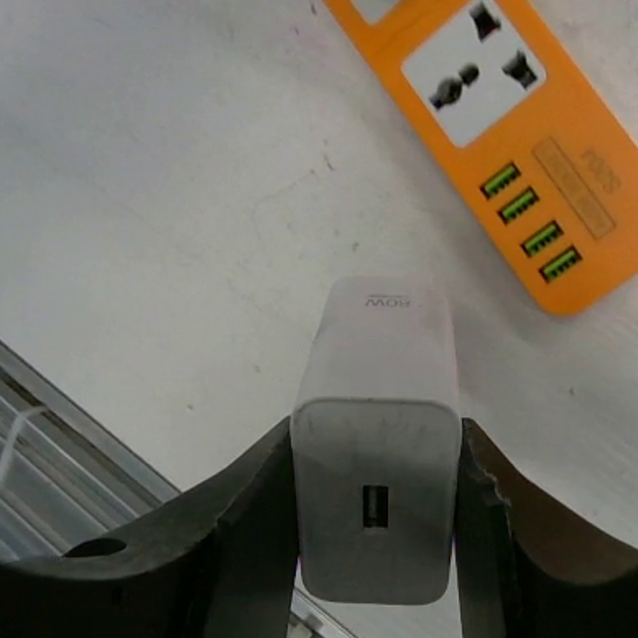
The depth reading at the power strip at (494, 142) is 19.3 cm.
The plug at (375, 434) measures 3.2 cm across.
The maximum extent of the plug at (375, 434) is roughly 7.6 cm.
